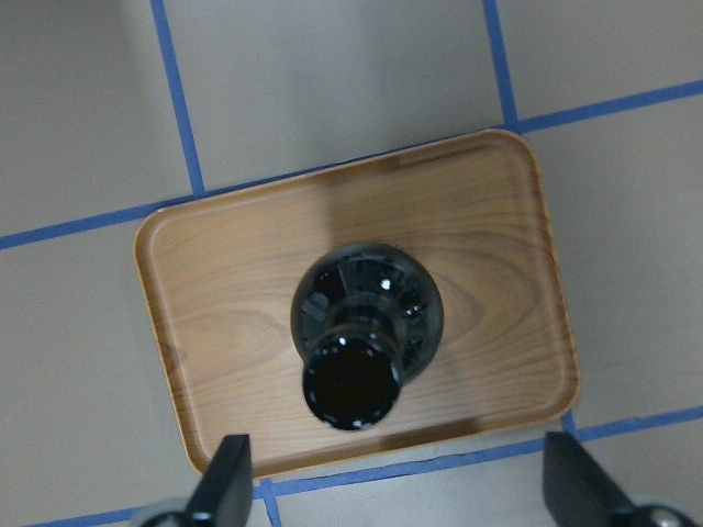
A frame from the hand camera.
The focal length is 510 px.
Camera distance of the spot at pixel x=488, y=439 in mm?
399 millimeters.
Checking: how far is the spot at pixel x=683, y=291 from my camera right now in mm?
383 millimeters.
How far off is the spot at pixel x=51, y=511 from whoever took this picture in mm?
425 millimeters.
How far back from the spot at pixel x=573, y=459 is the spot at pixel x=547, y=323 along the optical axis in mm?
256 millimeters.
